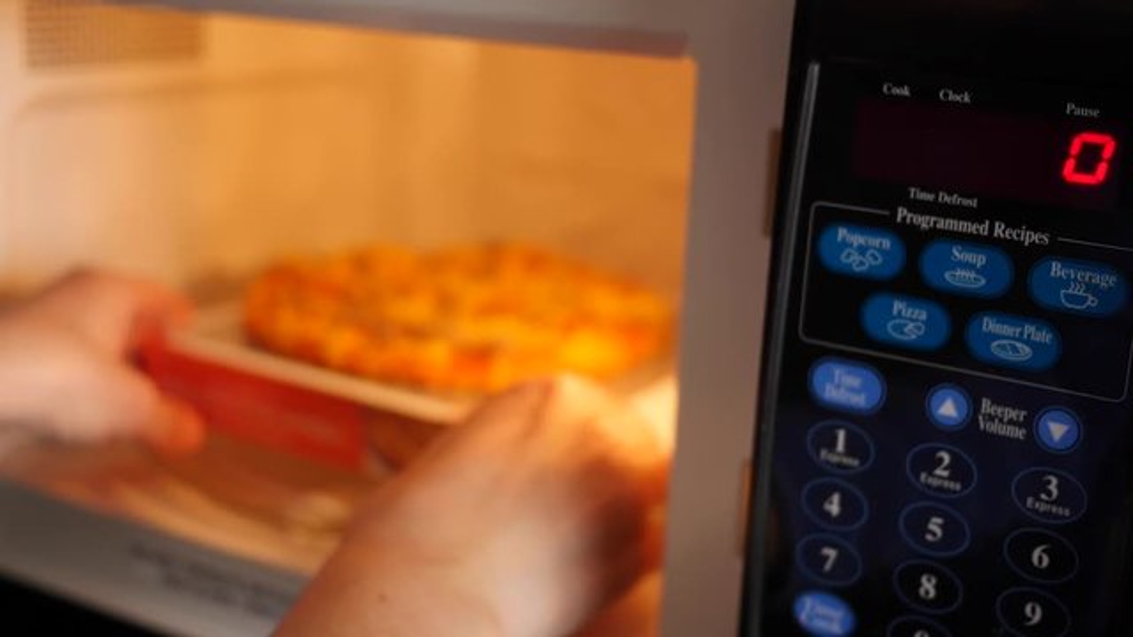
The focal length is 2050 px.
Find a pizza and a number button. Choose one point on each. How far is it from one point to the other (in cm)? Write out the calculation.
Pizza: pixel (457, 315), depth ≈ 85.8 cm
Number button: pixel (935, 529), depth ≈ 47.3 cm
Gap across the image ≈ 14.0 cm
Depth gap = 85.8 - 47.3 = 38.5 cm
Total distance = √(gap across the image² + depth gap²) = √(14.0² + 38.5²) = 41.0 cm
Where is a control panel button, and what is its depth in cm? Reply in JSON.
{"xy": [1015, 342], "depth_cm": 46.0}
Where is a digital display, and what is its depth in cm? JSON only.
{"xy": [990, 153], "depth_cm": 45.5}
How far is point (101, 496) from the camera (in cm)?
74.1
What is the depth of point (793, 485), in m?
0.487
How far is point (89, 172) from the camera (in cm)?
83.1
